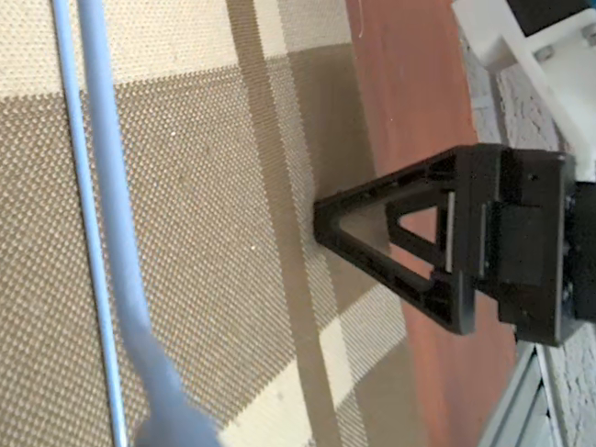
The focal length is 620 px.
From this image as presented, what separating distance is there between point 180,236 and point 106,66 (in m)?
0.064

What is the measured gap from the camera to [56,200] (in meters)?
0.164

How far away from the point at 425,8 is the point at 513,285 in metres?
0.306

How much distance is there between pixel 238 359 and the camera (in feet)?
0.784

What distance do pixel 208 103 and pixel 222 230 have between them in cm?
4.6

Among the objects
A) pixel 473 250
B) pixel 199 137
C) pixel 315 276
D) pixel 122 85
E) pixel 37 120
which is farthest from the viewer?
pixel 315 276

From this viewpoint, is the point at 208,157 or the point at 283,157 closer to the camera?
the point at 208,157

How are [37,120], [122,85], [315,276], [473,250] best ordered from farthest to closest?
[315,276] → [473,250] → [122,85] → [37,120]

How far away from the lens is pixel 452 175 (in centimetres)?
28.2

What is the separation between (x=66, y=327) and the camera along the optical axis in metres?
0.166

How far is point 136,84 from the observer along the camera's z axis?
0.644ft

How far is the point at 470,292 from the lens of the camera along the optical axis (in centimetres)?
27.7

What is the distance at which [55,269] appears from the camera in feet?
0.534

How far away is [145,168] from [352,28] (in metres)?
0.215

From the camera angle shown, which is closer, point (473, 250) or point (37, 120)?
point (37, 120)

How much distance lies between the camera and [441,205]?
0.291 metres

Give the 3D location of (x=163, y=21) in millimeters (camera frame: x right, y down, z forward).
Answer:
(-48, -68, 211)

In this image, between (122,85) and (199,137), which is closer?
(122,85)

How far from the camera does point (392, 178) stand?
0.295m

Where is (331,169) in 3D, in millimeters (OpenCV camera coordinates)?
(14, -27, 325)

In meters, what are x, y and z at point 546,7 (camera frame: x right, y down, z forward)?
(0.103, -0.089, 0.287)

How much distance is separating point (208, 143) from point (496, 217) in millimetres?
119

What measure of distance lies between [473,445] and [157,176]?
0.352m
